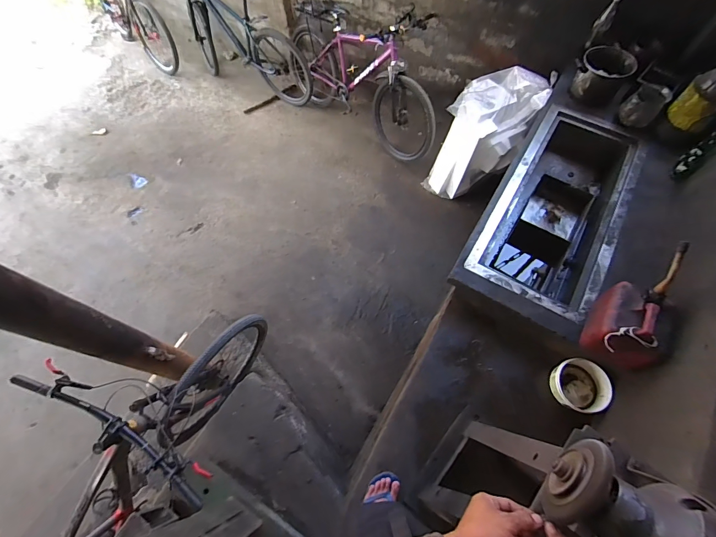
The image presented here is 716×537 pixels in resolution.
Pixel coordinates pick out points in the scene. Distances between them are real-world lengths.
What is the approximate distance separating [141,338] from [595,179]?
252.3 centimetres

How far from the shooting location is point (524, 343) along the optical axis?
4.970 ft

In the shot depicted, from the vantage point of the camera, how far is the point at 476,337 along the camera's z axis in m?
1.552

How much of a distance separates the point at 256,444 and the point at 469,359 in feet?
3.179

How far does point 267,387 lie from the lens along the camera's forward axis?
1442 millimetres

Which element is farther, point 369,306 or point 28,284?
point 369,306

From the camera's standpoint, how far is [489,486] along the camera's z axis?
3.959 feet

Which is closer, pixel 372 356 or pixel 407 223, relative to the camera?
pixel 372 356

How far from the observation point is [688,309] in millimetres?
1108

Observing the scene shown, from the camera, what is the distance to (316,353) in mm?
2411

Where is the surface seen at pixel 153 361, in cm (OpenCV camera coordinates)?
(-85.2, 38.6, 141.2)

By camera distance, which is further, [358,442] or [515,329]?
[358,442]

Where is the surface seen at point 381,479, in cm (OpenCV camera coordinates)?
(9.0, 79.4, 127.5)

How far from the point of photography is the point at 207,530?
917 millimetres

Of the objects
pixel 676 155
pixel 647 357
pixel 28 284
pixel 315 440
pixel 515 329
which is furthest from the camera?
pixel 676 155

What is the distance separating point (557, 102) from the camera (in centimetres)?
210.8

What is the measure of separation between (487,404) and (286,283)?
63.92 inches

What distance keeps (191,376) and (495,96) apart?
8.525 ft

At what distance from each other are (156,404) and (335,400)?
4.044 ft

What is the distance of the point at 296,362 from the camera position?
2.411 m

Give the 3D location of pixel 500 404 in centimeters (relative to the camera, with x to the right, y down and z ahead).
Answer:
(60.4, 57.8, 143.8)

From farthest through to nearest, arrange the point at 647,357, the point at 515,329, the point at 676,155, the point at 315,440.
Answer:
the point at 676,155
the point at 315,440
the point at 515,329
the point at 647,357

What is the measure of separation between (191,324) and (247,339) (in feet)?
1.657
